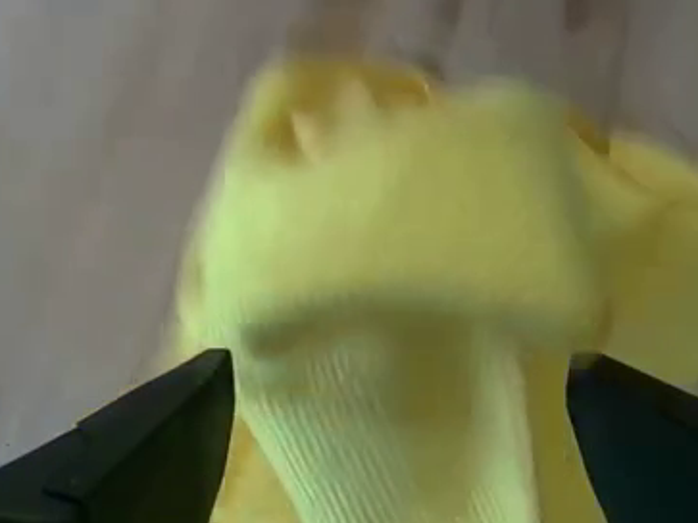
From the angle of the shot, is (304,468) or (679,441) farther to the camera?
(304,468)

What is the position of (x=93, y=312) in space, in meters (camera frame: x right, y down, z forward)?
(-0.123, 0.024, 0.299)

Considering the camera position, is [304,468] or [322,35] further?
[322,35]

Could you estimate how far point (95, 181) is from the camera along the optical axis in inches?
12.27

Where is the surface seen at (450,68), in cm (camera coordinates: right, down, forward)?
(5.6, -10.6, 34.4)

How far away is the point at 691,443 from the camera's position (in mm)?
72

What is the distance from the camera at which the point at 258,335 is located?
128 mm

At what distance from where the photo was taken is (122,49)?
0.33 meters

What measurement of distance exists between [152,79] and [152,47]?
19 mm

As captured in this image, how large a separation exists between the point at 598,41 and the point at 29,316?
1.107 feet

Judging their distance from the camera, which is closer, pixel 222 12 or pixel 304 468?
pixel 304 468

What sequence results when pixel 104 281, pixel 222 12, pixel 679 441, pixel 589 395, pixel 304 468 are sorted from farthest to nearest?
pixel 222 12, pixel 104 281, pixel 304 468, pixel 589 395, pixel 679 441

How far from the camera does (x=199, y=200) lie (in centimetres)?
31.5

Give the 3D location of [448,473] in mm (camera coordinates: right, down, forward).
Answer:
(22, 47, 137)

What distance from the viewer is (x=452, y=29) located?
34.9 cm

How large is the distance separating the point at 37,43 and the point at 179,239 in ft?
0.42

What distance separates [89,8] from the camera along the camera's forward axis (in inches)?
13.03

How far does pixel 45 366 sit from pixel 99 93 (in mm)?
140

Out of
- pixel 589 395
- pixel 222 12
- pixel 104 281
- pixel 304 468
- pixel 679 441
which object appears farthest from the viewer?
pixel 222 12

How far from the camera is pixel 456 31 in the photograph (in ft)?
1.15

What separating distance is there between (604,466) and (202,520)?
60 millimetres

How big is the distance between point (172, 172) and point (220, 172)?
2.4cm

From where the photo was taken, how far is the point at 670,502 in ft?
0.25
